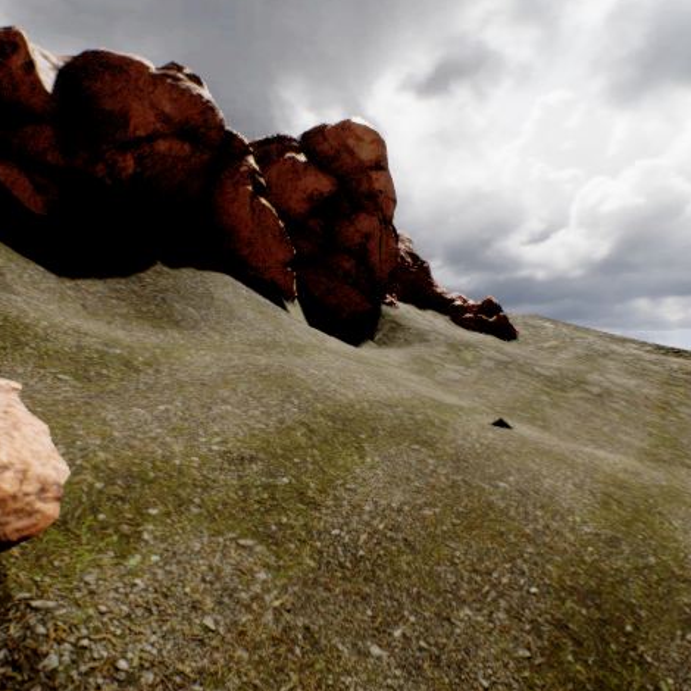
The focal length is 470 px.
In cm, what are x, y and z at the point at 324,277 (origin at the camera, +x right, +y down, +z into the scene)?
(-85, -263, 1852)

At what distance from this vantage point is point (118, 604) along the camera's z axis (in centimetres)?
283

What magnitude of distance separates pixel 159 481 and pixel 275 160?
1945 cm

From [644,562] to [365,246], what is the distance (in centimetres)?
1743

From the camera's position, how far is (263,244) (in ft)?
44.4

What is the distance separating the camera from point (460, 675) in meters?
3.56

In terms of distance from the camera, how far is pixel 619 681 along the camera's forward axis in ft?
13.0

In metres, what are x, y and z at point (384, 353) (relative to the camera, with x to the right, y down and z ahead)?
(1.18, 0.28, 14.44)

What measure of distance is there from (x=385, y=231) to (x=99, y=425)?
1916 cm

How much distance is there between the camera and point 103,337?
22.1ft

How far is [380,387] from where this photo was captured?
8.21m

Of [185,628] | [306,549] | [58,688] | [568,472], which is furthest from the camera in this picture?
[568,472]

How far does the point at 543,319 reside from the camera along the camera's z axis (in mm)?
64496

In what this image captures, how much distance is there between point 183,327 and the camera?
8.73 metres

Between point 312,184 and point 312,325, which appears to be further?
point 312,184

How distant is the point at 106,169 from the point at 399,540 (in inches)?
420

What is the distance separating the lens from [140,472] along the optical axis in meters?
4.02

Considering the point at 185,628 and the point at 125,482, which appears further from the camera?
the point at 125,482

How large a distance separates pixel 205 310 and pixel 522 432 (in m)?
6.83

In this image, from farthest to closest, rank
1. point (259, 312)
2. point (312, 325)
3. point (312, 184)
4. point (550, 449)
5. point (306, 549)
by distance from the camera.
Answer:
point (312, 184) > point (312, 325) > point (259, 312) > point (550, 449) > point (306, 549)

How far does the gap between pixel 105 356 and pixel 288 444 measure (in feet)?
9.37

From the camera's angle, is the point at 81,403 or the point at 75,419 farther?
the point at 81,403

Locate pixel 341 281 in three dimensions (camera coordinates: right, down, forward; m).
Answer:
(-0.16, -2.50, 18.84)
